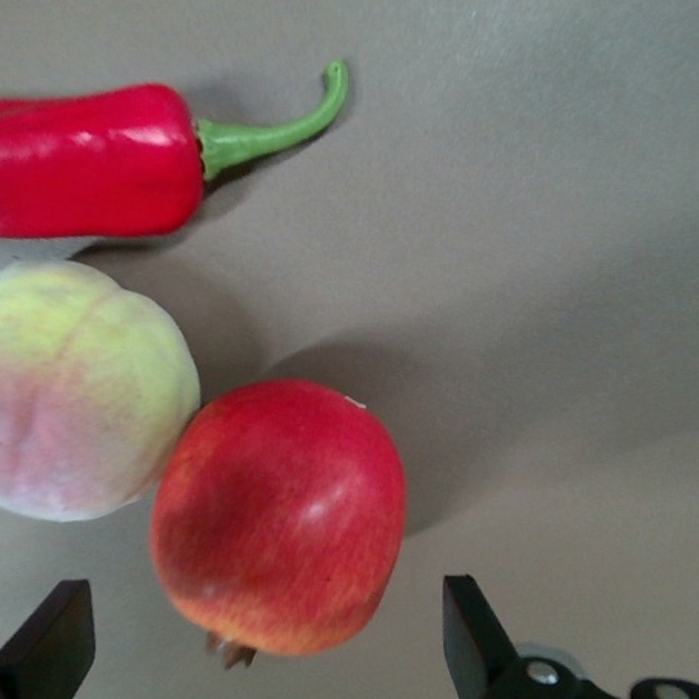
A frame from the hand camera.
After applying np.flipud to the image, which would appear higher, the chili at column 117, row 162 or the fruit at column 56, row 388? Answer: The fruit
Panning which way, left or right, would be sensible if you want the chili at column 117, row 162 centred in the shot? Answer: Left
